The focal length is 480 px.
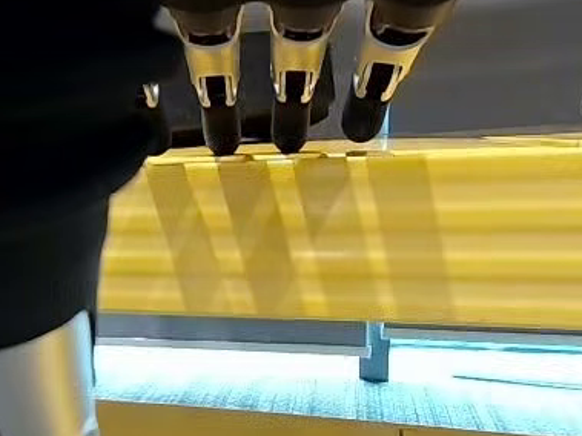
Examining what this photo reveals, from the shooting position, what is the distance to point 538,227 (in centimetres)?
16.6

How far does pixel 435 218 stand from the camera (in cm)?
17.1

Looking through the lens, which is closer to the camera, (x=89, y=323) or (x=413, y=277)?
(x=89, y=323)

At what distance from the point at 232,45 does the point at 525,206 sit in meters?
0.109

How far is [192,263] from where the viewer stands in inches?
7.54

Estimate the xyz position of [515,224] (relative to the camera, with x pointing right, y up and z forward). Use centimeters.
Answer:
(7.5, -0.2, 16.7)

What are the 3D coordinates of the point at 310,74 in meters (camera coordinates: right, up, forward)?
(0.006, 0.047, 0.162)

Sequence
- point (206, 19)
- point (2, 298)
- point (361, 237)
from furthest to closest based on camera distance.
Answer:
1. point (361, 237)
2. point (206, 19)
3. point (2, 298)

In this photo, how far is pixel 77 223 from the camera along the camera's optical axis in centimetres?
6.5

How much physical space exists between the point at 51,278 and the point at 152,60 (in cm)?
3.3

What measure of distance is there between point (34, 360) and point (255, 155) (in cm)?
12.7

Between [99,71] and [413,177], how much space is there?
5.18 inches

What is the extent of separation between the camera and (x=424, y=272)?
176 millimetres

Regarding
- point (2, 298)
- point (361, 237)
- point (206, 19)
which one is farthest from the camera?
point (361, 237)

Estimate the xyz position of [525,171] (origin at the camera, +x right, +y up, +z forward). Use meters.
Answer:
(0.077, 0.015, 0.163)

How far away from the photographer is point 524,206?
16.5 centimetres

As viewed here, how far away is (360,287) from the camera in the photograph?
181 millimetres

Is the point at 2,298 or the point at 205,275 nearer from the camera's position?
the point at 2,298

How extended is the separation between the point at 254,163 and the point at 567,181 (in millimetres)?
105

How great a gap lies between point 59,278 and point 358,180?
122 millimetres

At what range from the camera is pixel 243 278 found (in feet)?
0.620

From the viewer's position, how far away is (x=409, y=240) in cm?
17.4

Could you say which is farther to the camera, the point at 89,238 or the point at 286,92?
the point at 286,92
